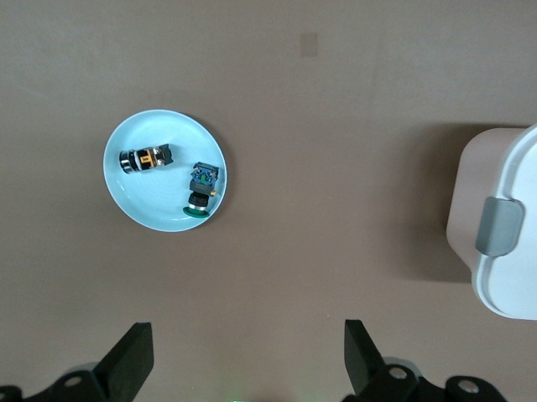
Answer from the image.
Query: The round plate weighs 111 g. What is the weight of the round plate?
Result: 111 g
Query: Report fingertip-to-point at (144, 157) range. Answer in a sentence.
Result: The distance from the fingertips to the point at (144, 157) is 36.0cm.
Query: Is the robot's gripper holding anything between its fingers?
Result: No, there is nothing between the gripper's fingers.
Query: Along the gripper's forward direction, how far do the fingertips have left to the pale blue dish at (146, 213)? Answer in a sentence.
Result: Along the gripper's pointing direction, the pale blue dish at (146, 213) lies ahead of the fingertips by 35.1cm.
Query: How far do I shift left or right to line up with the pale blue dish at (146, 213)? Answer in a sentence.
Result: The TCP must translate sideways to align with the pale blue dish at (146, 213), by 18.7cm to the left.
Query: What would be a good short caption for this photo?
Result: Two small parts on a blue plate, seen from above
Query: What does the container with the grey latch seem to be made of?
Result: It seems to be made of plastic.
